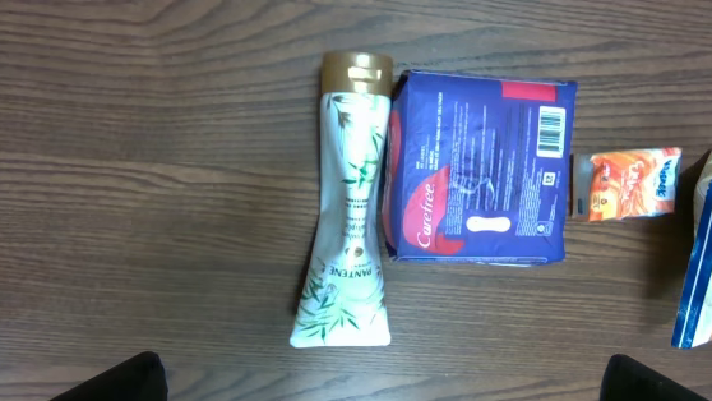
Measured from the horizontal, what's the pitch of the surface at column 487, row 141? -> 1 degree
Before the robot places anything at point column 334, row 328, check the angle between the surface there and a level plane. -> 22 degrees
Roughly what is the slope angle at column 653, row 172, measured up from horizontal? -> 13 degrees
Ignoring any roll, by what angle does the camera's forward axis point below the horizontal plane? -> 85 degrees
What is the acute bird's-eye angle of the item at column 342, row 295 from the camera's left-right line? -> 85 degrees
